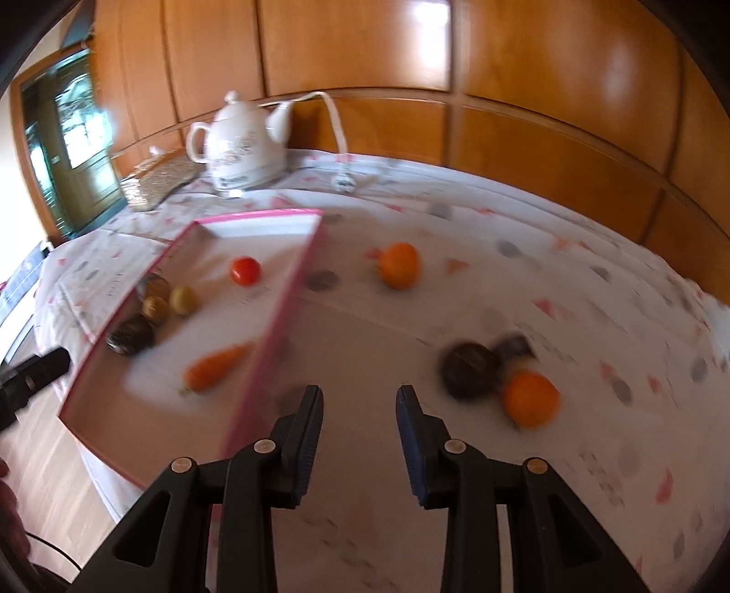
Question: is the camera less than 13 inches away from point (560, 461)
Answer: yes

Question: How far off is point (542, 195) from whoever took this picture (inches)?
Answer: About 14.0 inches from the camera.

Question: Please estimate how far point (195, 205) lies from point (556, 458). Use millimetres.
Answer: Approximately 615 millimetres.

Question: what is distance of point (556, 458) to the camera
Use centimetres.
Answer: 14.2 centimetres, roughly.

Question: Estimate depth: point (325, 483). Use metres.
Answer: That's 0.143 metres.

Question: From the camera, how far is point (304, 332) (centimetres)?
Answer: Roughly 21.9 centimetres from the viewpoint.

